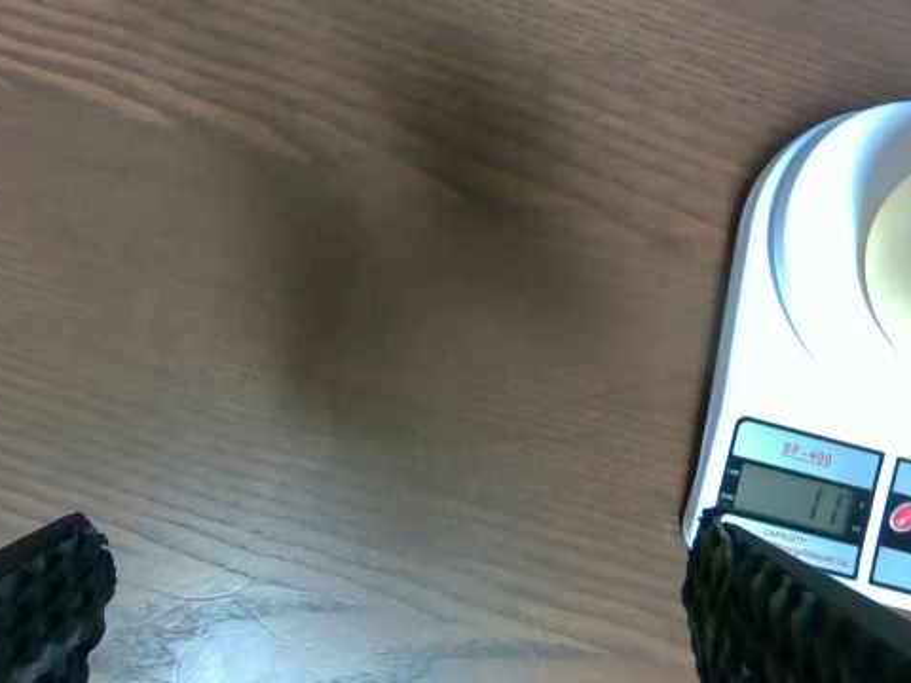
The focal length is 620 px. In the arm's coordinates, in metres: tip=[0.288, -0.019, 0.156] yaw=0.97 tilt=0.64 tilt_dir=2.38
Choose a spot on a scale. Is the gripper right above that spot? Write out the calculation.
Scale: pixel (849, 465)
Where the gripper would land: (352, 492)
Gap right in the picture ≈ 0.208 m
Gap up in the picture ≈ 0.012 m
Picture right, in the arm's axes = (cos(yaw), sin(yaw)) = (cos(0.97), sin(0.97)) = (0.565, 0.825)
Picture up, in the arm's axes = (-sin(yaw), cos(yaw)) = (-0.825, 0.565)
Move = gap right · picture right + gap up · picture up = 0.208 · (0.565, 0.825) + 0.012 · (-0.825, 0.565) = (0.108, 0.178) m
New position = tip + move = (0.288, -0.019) + (0.108, 0.178) = (0.396, 0.159) m
Distance to move = √(0.108² + 0.178²) = 0.208 m
Lined up (within 0.02 m)? 0.208 ≥ 0.02, so no
